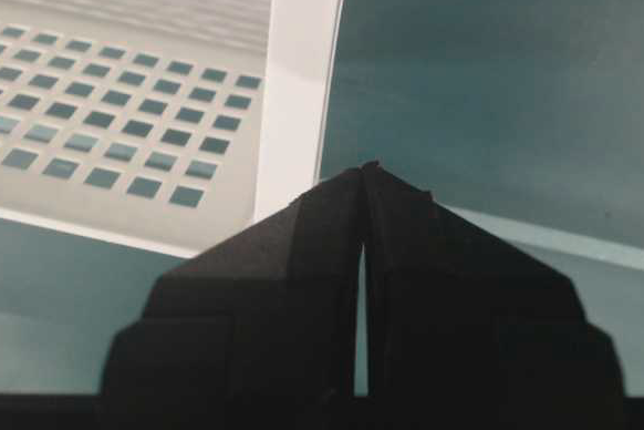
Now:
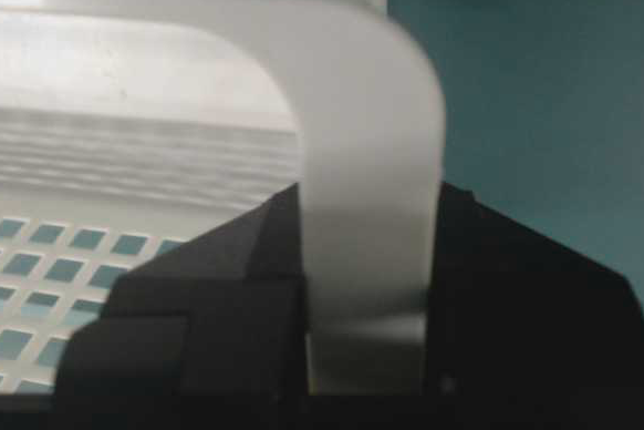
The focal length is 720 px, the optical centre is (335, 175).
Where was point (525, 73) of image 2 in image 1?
out of view
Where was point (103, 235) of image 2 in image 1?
[90, 46]
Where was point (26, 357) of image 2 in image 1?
[37, 112]
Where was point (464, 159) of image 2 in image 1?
[370, 13]
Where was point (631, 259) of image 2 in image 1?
[478, 102]
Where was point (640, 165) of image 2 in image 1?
[489, 29]
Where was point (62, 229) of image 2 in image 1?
[57, 39]
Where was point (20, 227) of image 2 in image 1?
[22, 34]
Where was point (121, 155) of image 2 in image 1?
out of view
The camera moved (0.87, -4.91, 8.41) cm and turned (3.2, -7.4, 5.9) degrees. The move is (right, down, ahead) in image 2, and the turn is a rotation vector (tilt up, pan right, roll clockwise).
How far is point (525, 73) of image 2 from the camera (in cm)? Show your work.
Match in image 1: out of view, so can't triangulate
Depth by eye ≈ 19.8 cm
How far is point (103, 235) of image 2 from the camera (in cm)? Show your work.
Match in image 1: (90, 46)
Lens distortion: small
Without the rotation = (90, 46) rotated by (-3.2, 7.4, -5.9) degrees = (182, 111)
Disparity in y = 111 - 235 = -124 px
Pixels from centre = 111 - 175 = -64 px
Depth = (focal length × move down - pixels from centre × move ahead) / disparity = (720 × (-4.91) - (-64) × 8.41) / (-124) = (-3535.2 - (-538.24)) / (-124) = -2996.96 / (-124) = 24.2 cm
